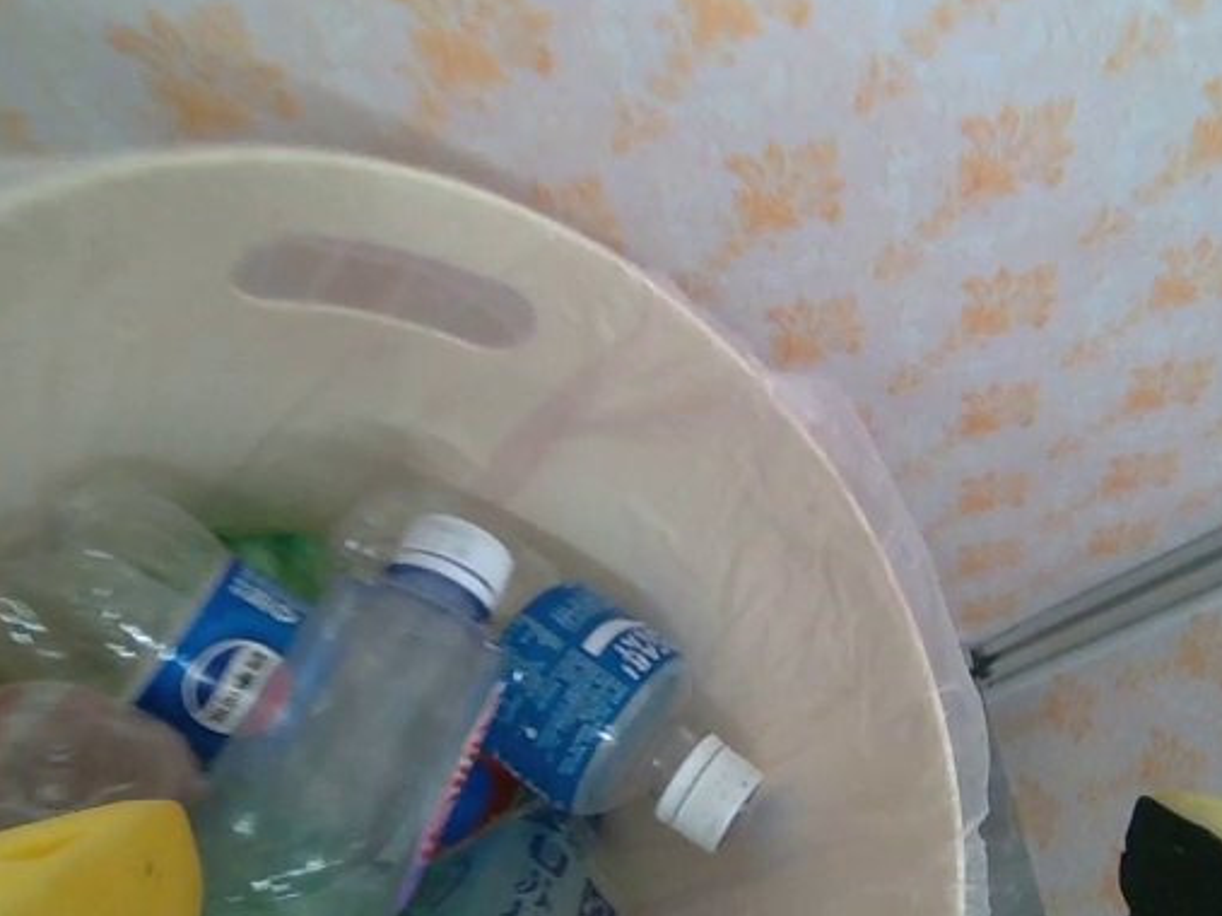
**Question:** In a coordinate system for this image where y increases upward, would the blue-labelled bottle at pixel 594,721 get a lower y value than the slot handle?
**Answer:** yes

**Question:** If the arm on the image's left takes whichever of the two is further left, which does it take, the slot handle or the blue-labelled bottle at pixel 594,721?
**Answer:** the slot handle

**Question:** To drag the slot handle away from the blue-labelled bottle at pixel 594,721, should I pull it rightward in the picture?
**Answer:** no

